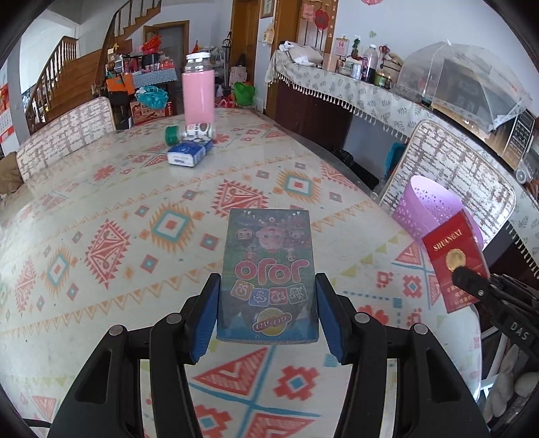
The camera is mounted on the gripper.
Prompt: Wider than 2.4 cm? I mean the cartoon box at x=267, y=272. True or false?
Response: True.

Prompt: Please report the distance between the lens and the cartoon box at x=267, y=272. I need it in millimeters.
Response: About 114 mm.

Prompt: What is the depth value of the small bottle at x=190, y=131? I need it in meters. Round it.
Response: About 0.35 m.

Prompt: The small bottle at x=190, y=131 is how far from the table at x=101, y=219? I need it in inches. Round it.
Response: About 9 in.

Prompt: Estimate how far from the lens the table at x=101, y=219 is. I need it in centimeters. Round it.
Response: About 23 cm.

